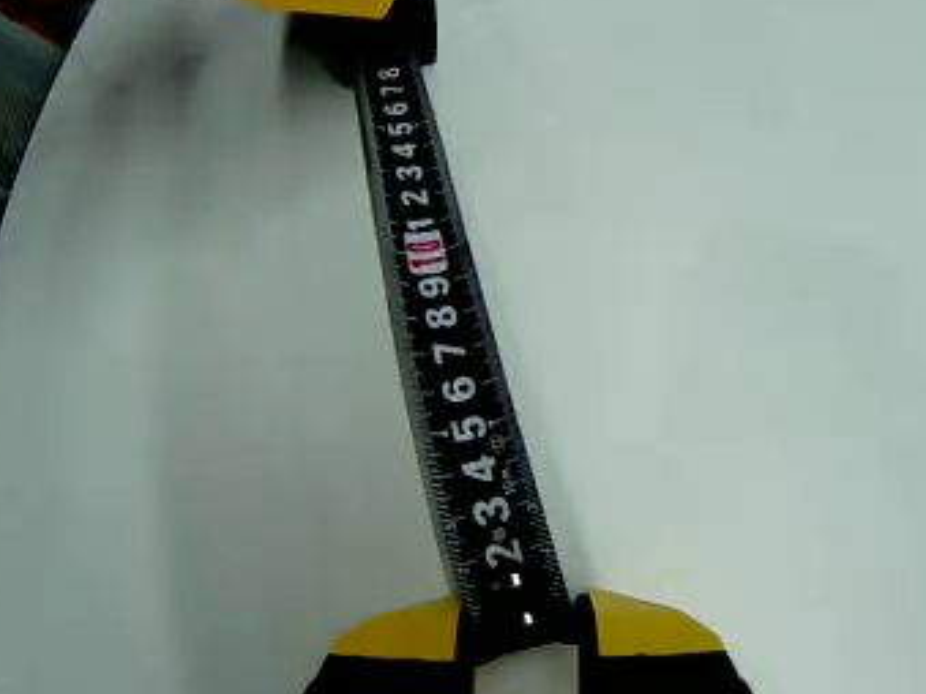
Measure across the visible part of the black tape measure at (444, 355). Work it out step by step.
Actual size ≈ 2.2 cm
Edges: (400, 368), (492, 343)
Size in pixels = √((492 - 400)² + (368 - 343)²) = 95 px
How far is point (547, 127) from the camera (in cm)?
17.9
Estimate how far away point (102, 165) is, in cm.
19.5
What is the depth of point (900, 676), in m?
0.11
